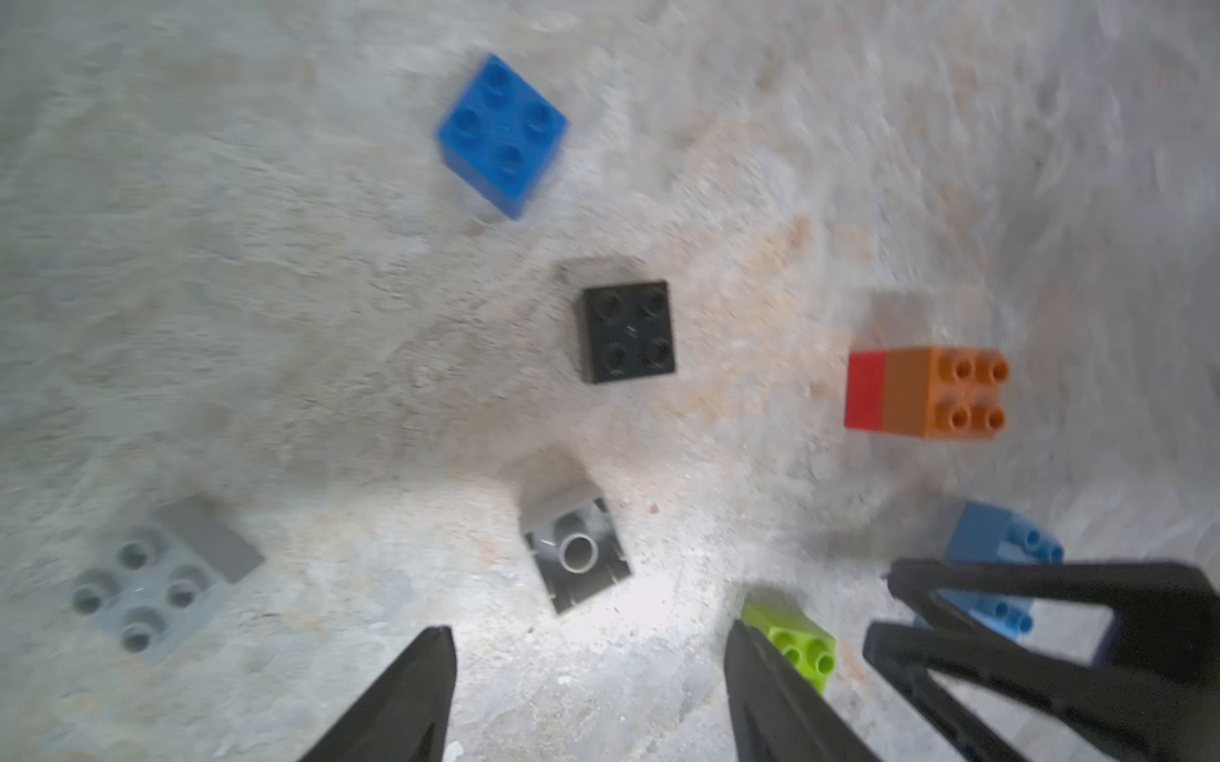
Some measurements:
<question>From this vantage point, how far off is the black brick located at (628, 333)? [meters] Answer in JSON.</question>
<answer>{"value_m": 0.145}</answer>
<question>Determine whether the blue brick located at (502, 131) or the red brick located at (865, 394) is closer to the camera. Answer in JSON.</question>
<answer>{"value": "blue brick"}</answer>
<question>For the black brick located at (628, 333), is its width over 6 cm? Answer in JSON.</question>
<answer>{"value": false}</answer>
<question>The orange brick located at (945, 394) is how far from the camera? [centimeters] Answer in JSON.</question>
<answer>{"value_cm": 14.9}</answer>
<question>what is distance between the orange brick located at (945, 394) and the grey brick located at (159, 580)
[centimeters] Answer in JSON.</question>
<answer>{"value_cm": 25.4}</answer>
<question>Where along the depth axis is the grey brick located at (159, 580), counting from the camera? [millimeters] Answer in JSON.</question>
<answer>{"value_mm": 121}</answer>
